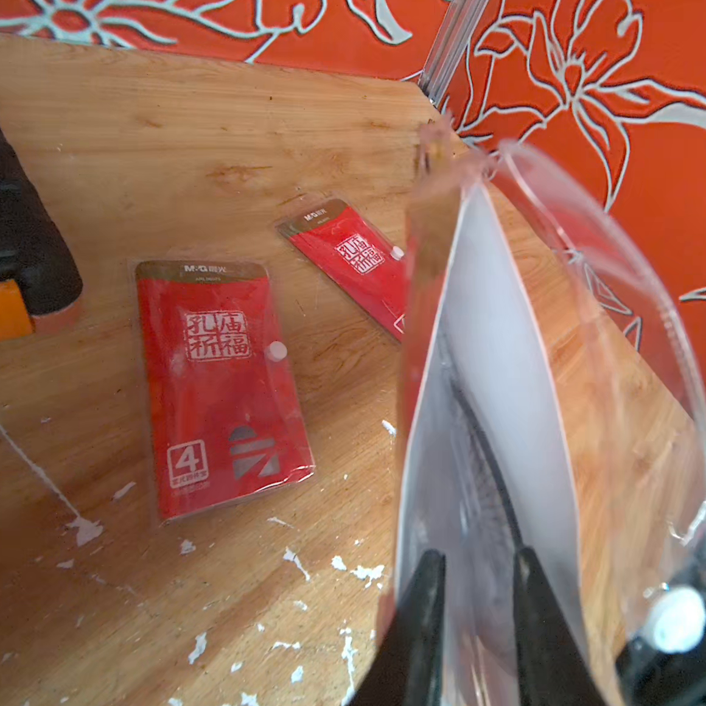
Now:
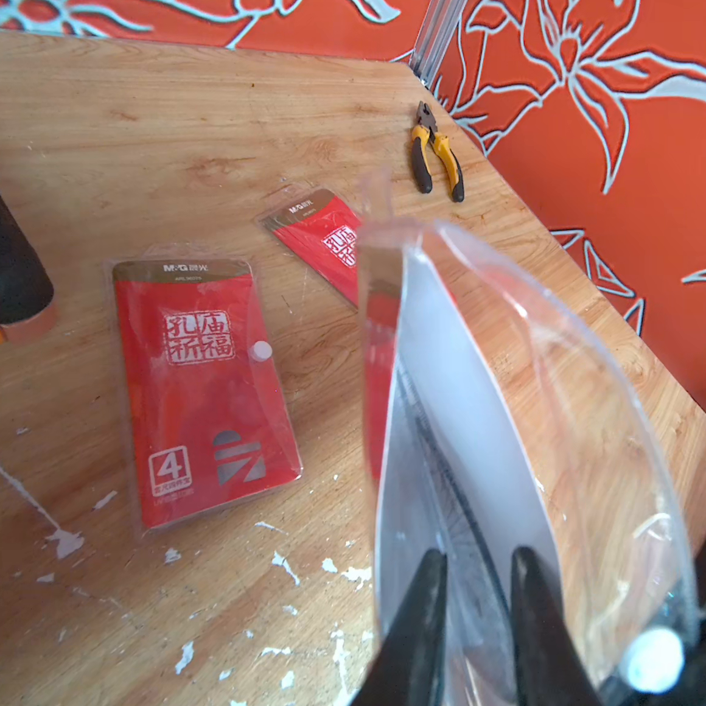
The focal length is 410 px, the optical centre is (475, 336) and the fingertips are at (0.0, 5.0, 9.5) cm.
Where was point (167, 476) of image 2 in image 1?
[185, 468]
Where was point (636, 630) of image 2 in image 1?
[659, 594]
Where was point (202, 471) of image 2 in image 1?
[218, 465]
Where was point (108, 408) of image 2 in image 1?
[128, 401]
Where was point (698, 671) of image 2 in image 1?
out of view
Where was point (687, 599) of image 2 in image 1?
out of view
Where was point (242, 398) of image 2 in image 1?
[257, 396]
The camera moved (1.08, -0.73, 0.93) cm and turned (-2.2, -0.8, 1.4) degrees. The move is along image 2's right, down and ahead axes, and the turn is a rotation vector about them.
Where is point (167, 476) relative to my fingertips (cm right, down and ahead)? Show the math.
Same point in image 1: (185, 468)
Lens distortion: small
Corrected for the turn = (185, 468) rotated by (2.2, 0.8, -1.4) degrees = (200, 456)
Shift in x = 200 - 167 = 33 px
Pixels from centre = 200 - 475 = -275 px
Depth = (focal length * move right - pixels from centre * move ahead) / shift = (410 * 1.08 - (-275) * 0.93) / 33 = (442.8 - (-255.75)) / 33 = 698.55 / 33 = 21.2 cm
Right of the camera: about -16.0 cm
Down from the camera: about 6.8 cm
Offset = (right, down, depth) - fingertips = (-16.0, 6.8, 21.2) - (0.0, 5.0, 9.5) = (-16.0, 1.8, 11.7) cm
Would the fingertips close on that exact spot? no
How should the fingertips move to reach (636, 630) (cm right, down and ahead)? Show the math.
Same point in image 1: (659, 594)
Lens distortion: small
Corrected for the turn = (659, 594) rotated by (2.2, 0.8, -1.4) degrees = (668, 570)
Shift in y = 570 - 630 = -60 px
Pixels from centre = 570 - 336 = 234 px
Depth = (focal length * move down - pixels from centre * move ahead) / shift = (410 * (-0.73) - 234 * 0.93) / (-60) = (-299.3 - 217.62) / (-60) = -516.92 / (-60) = 8.6 cm
Right of the camera: about 3.4 cm
Down from the camera: about 5.8 cm
Offset = (right, down, depth) - fingertips = (3.4, 5.8, 8.6) - (0.0, 5.0, 9.5) = (3.4, 0.8, -0.9) cm
Would the fingertips close on that exact spot? maybe
